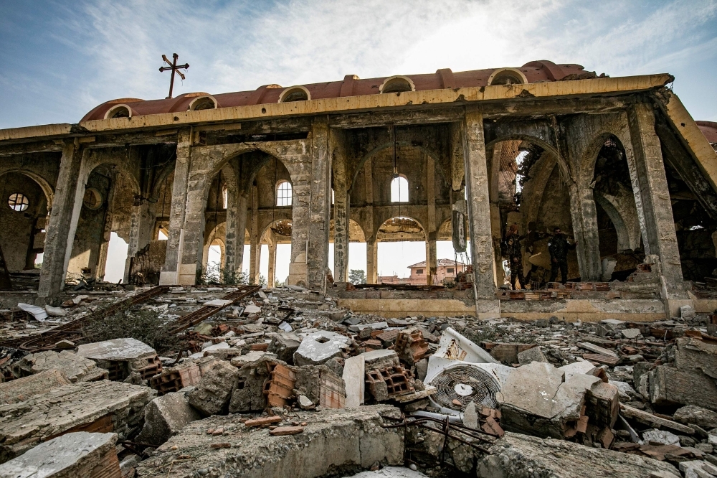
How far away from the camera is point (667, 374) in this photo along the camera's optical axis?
3.44 metres

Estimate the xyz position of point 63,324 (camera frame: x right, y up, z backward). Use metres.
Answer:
(-5.88, -1.71, -7.11)

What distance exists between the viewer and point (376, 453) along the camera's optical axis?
2678 millimetres

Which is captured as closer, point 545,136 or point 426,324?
point 426,324

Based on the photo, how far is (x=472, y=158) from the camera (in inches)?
396

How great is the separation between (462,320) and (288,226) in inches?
615

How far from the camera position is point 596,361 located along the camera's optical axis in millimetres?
4727

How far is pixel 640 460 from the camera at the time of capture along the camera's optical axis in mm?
2344

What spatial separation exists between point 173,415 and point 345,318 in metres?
4.92

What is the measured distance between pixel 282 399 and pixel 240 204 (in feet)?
44.5

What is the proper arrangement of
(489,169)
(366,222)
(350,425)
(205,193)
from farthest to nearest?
1. (366,222)
2. (489,169)
3. (205,193)
4. (350,425)

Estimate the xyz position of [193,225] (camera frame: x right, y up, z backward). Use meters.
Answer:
(-5.01, 0.40, -10.87)

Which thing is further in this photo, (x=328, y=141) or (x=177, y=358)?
(x=328, y=141)

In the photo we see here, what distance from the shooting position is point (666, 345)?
521 centimetres

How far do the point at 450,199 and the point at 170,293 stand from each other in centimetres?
1185

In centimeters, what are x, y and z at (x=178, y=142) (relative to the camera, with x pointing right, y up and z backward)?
(-574, 307, -1137)

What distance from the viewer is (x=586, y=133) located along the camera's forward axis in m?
11.0

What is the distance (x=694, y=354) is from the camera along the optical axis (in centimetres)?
347

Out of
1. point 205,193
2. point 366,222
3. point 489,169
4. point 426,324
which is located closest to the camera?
point 426,324

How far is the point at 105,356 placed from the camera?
415 cm

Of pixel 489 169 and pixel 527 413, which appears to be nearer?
pixel 527 413

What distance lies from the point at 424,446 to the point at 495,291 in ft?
23.0

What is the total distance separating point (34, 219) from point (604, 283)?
21.3m
